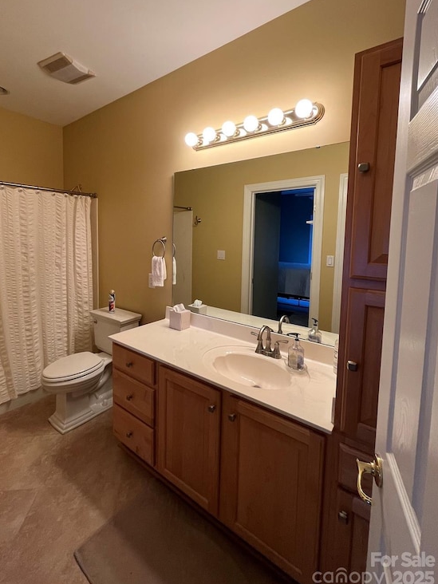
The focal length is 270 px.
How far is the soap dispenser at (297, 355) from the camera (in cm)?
136.3
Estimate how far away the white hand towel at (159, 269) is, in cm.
207.0
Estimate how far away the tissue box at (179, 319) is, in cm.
190.6
